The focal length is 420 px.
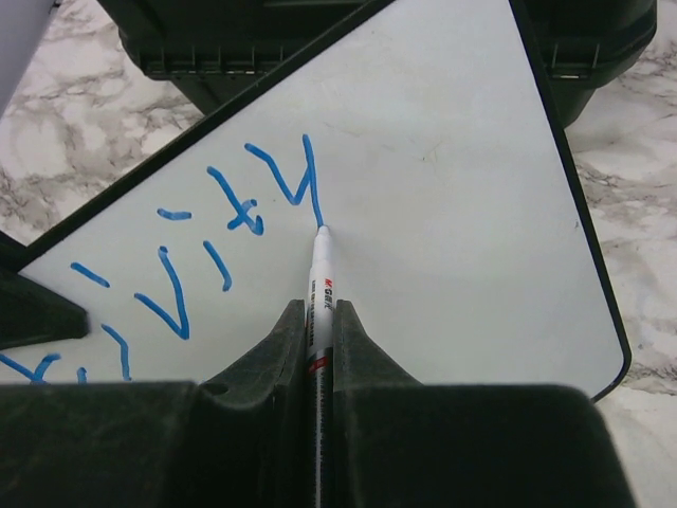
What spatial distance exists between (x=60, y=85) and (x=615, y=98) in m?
0.652

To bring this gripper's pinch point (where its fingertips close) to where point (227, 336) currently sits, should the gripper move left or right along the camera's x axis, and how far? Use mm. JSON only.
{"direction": "left", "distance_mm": 48}

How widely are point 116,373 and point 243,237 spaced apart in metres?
0.089

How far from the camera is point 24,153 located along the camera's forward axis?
52.3 centimetres

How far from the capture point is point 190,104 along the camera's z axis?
1.590 ft

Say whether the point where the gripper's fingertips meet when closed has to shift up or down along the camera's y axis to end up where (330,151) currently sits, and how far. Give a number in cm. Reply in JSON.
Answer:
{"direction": "up", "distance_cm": 6.3}

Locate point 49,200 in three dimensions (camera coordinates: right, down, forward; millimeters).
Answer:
(-350, -67, 491)

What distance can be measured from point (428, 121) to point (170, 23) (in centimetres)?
26.4

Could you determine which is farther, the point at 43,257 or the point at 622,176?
the point at 622,176

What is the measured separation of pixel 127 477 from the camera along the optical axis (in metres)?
0.031

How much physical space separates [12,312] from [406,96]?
0.178 m

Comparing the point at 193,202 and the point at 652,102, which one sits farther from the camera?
the point at 652,102

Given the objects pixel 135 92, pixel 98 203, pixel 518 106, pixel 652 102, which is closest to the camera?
pixel 98 203

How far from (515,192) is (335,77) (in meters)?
0.103

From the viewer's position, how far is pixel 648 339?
0.317 m

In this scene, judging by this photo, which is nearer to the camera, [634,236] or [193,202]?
[193,202]

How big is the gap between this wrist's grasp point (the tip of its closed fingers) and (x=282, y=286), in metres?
0.049

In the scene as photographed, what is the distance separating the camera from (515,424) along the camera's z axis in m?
0.034

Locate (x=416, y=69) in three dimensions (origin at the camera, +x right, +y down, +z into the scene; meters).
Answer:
(0.030, -0.076, 0.168)

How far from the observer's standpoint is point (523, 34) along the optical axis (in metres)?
0.172

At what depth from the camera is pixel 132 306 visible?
0.589 feet

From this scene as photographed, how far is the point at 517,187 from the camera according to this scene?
0.661ft

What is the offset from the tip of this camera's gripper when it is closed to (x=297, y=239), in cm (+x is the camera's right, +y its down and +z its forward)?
(-1.3, -2.7, 3.7)

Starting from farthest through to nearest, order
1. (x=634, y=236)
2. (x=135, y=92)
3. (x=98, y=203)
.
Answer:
(x=135, y=92) → (x=634, y=236) → (x=98, y=203)

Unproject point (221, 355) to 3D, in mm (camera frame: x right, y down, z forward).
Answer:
(-58, 48, 199)

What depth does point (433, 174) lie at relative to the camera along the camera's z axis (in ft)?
0.619

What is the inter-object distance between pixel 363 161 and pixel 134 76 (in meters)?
0.472
